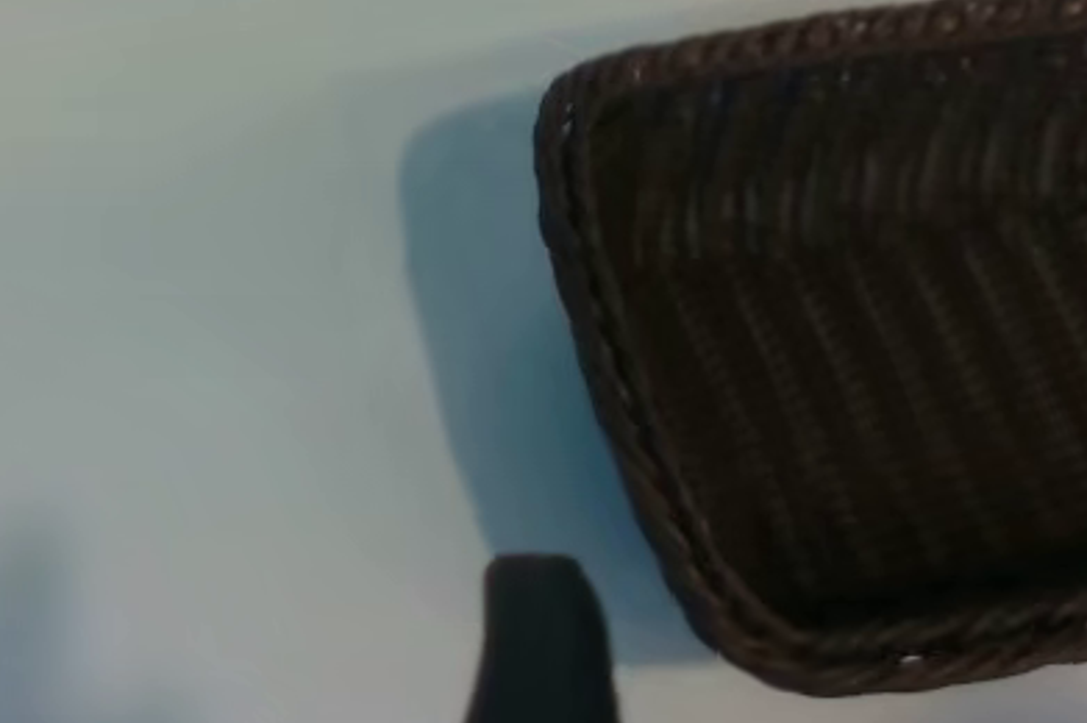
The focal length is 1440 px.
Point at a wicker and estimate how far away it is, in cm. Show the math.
Pixel: (882, 251)
Edge pixels: (862, 13), (955, 682)
Size in pixels = √((955 - 862)² + (682 - 13)²) = 675 px
Actual size ≈ 19.9 cm
Distance = focal length × actual size / size in pixels = 1440 × 19.9 / 675 = 42.5 cm
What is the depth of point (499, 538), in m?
0.423
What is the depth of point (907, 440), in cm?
44.3
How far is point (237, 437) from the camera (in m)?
0.430
